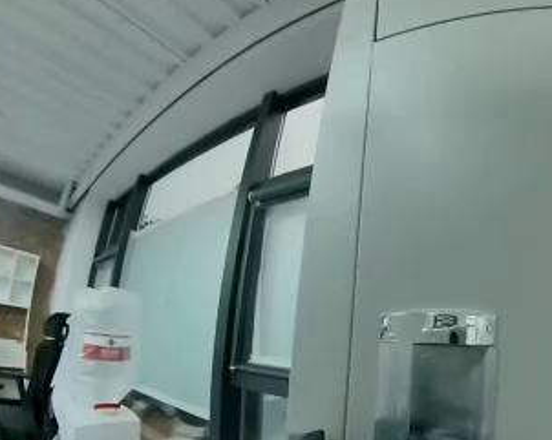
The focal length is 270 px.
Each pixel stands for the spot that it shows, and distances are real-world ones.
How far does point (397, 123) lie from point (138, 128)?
2846 millimetres

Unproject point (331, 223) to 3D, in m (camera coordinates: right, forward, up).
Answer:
(0.028, 0.139, -0.001)

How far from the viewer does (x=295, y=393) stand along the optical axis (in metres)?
0.112

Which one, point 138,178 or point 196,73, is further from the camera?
point 138,178

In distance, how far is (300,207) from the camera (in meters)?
1.426

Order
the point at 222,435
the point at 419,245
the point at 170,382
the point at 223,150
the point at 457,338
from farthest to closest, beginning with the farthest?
1. the point at 223,150
2. the point at 170,382
3. the point at 222,435
4. the point at 419,245
5. the point at 457,338

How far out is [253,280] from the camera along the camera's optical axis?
141.3 cm

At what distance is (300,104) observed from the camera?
6.011 ft

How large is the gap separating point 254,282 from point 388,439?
1.359 m

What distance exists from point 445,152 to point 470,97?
0.040 m

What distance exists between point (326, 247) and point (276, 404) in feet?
3.889

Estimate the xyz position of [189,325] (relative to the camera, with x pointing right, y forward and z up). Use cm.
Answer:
(-56.3, 166.7, -62.2)

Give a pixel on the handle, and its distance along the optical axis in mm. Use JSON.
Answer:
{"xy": [434, 415], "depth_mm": 80}

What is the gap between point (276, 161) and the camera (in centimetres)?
172.9

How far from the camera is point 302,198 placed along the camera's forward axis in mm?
1444

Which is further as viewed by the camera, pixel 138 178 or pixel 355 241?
pixel 138 178

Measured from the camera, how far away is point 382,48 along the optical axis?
184 mm

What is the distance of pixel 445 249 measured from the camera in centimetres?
9.8
